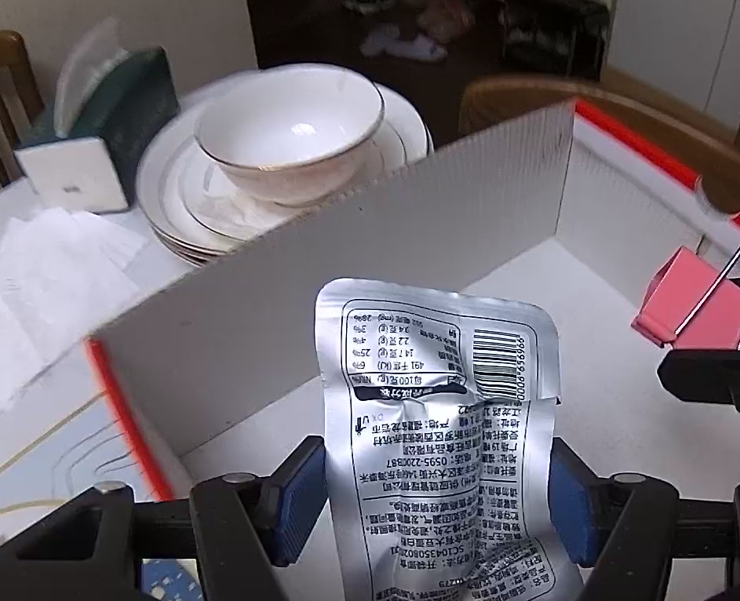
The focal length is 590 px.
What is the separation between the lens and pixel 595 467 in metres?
0.28

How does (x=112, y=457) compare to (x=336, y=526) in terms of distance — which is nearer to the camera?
(x=336, y=526)

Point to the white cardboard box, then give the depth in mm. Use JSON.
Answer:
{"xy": [362, 225], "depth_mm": 275}

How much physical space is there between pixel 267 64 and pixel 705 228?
2.15 meters

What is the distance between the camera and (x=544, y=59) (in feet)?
6.42

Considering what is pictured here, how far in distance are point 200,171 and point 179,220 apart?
0.05m

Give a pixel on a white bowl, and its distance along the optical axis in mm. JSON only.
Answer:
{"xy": [290, 143], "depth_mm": 378}

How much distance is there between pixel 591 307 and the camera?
13.47 inches

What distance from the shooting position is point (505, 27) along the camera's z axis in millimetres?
2058

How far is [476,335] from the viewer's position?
156mm

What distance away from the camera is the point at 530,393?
0.15 metres

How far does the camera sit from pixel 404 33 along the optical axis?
221.6 cm

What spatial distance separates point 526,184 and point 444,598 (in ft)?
0.82

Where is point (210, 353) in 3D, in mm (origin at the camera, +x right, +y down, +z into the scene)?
(-74, 24, 263)

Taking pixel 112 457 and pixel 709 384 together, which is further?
pixel 112 457

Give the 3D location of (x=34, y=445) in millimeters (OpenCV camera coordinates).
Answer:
(-207, 86, 309)

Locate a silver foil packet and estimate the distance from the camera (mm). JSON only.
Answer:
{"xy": [441, 413], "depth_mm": 140}

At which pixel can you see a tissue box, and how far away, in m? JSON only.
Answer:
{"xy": [114, 132], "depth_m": 0.404}

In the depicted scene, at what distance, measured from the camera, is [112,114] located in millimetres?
403

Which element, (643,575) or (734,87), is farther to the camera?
(734,87)

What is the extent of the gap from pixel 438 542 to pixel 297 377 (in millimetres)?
184
